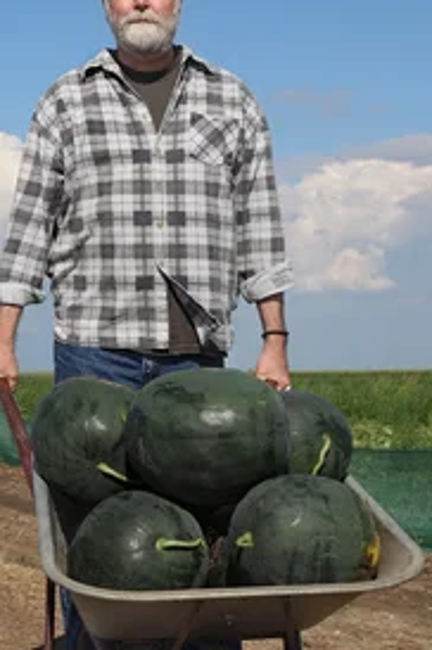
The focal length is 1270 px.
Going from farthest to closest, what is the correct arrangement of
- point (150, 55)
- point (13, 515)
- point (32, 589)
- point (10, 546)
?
point (13, 515)
point (10, 546)
point (32, 589)
point (150, 55)

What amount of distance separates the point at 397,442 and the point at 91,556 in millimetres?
13224

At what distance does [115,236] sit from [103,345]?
15.4 inches

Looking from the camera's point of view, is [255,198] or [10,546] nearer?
[255,198]

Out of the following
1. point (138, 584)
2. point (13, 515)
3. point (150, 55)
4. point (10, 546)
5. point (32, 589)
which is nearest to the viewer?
point (138, 584)

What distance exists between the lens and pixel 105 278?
14.8 feet

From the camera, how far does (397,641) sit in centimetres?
667

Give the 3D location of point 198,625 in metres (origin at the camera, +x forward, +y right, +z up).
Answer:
(3.39, -0.05, -0.79)

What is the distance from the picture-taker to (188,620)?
3.22 metres

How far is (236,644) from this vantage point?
3535 mm

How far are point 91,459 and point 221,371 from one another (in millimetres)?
476

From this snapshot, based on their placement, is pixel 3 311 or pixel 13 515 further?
pixel 13 515

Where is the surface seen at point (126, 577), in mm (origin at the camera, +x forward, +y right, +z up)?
(3195, -224, -631)

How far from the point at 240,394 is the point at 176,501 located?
1.22ft

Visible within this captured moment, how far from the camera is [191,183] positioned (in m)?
4.54

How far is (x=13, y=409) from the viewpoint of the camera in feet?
15.1

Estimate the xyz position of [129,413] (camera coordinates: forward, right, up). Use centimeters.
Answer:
(358, -24, -25)

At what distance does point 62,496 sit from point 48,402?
31cm

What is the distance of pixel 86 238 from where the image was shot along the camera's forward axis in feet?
15.0

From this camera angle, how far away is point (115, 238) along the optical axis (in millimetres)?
4501

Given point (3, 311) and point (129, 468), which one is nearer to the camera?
point (129, 468)

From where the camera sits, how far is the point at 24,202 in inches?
183

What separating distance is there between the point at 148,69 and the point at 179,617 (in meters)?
2.16
